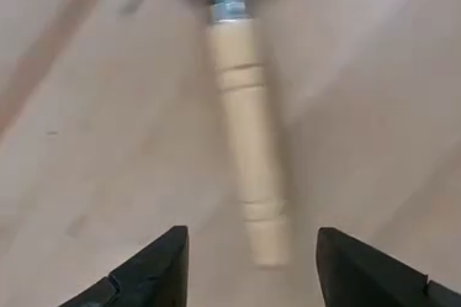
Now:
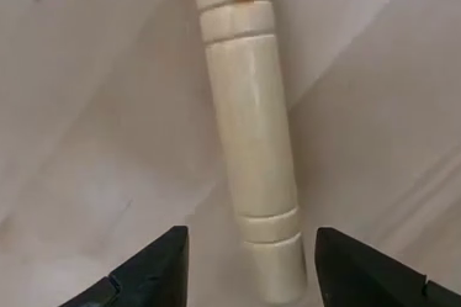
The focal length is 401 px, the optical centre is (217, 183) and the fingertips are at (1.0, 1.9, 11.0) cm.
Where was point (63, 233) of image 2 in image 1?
[121, 224]
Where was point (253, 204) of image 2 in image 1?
[249, 195]
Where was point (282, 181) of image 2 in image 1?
[272, 179]
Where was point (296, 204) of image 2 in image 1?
[282, 196]
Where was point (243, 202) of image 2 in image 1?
[247, 194]
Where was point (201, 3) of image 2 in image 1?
[216, 67]
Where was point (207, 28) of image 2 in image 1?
[221, 83]
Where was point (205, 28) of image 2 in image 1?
[220, 82]
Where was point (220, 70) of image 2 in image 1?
[229, 108]
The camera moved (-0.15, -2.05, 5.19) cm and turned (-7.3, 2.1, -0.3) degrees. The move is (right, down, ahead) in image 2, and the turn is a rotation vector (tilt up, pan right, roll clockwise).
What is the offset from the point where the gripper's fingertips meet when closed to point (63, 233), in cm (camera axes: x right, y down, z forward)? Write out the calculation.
In image 1: (121, 224)
Lens distortion: small
Corrected for the turn = (121, 224) rotated by (7.3, -2.1, 0.3) degrees = (106, 172)
Shift in y = 172 - 233 = -61 px
Pixels from centre = 172 - 183 = -11 px
Depth = (focal length * move down - pixels from centre * move ahead) / shift = (401 * (-2.05) - (-11) * 5.19) / (-61) = (-822.05 - (-57.09)) / (-61) = -764.96 / (-61) = 12.5 cm
Right of the camera = (x - centre x) * depth / focal length = (63 - 217) * 12.5 / 401 = -4.8 cm
Down from the camera = (y - centre y) * depth / focal length = (233 - 183) * 12.5 / 401 = 1.6 cm
Offset = (right, down, depth) - fingertips = (-4.8, 1.6, 12.5) - (1.0, 1.9, 11.0) = (-5.8, -0.3, 1.5) cm
Between the fingers? no
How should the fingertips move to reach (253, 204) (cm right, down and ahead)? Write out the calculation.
In image 1: (249, 195)
Lens distortion: small
Corrected for the turn = (249, 195) rotated by (7.3, -2.1, 0.3) degrees = (234, 144)
Shift in y = 144 - 204 = -60 px
Pixels from centre = 144 - 183 = -39 px
Depth = (focal length * move down - pixels from centre * move ahead) / shift = (401 * (-2.05) - (-39) * 5.19) / (-60) = (-822.05 - (-202.41)) / (-60) = -619.64 / (-60) = 10.3 cm
Right of the camera = (x - centre x) * depth / focal length = (253 - 217) * 10.3 / 401 = 0.9 cm
Down from the camera = (y - centre y) * depth / focal length = (204 - 183) * 10.3 / 401 = 0.5 cm
Offset = (right, down, depth) - fingertips = (0.9, 0.5, 10.3) - (1.0, 1.9, 11.0) = (-0.1, -1.4, -0.7) cm
Between the fingers? maybe
